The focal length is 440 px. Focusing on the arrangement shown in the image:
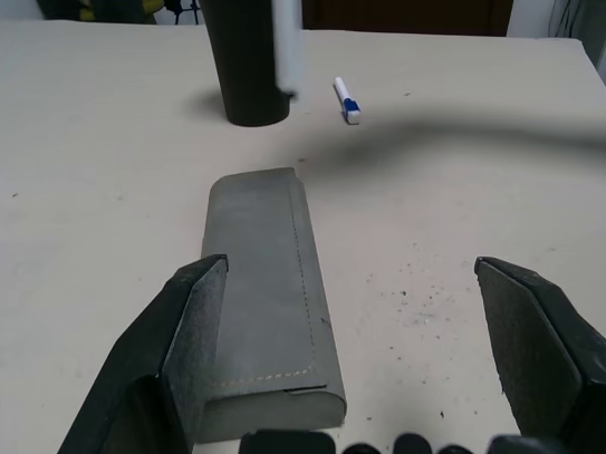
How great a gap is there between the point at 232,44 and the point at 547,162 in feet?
0.822

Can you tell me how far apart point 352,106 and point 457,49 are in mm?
246

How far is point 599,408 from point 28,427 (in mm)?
188

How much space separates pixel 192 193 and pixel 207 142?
0.261 ft

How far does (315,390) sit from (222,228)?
100 millimetres

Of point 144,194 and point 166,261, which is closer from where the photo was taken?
point 166,261

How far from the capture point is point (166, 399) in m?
0.078

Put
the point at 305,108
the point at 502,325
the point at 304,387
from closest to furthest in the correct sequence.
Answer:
the point at 502,325
the point at 304,387
the point at 305,108

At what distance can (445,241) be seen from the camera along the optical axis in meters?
0.243

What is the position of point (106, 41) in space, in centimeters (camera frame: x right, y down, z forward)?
(-30.5, -28.8, 67.4)

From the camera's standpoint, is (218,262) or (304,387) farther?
(304,387)

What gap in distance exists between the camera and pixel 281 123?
15.26 inches

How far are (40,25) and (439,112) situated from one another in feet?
2.625

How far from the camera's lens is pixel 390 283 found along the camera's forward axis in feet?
0.719

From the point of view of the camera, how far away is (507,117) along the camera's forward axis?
0.371m

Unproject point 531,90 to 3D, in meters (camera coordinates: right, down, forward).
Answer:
(0.223, -0.133, 0.418)

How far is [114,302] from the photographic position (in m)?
0.220

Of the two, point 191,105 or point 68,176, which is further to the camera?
point 191,105

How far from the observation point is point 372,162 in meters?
0.321

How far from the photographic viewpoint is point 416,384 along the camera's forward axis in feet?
0.565

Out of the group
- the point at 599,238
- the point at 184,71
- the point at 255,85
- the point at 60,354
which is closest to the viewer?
the point at 60,354

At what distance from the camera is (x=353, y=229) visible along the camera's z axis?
258 millimetres

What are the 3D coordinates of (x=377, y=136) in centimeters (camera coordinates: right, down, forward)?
(6.1, -7.4, 35.7)
